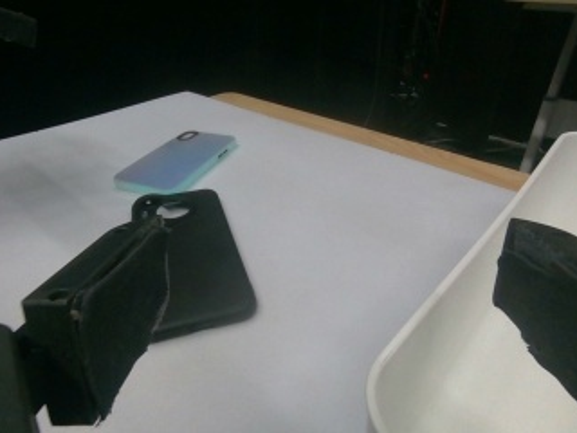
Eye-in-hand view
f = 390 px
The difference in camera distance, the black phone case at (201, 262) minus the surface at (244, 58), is -1276 millimetres.
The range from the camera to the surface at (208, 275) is 273 millimetres.
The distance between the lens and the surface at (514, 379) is 210 millimetres.
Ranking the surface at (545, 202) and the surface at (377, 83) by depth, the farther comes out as the surface at (377, 83).
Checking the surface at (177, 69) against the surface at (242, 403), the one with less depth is the surface at (242, 403).
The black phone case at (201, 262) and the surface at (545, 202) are 243 millimetres apart.
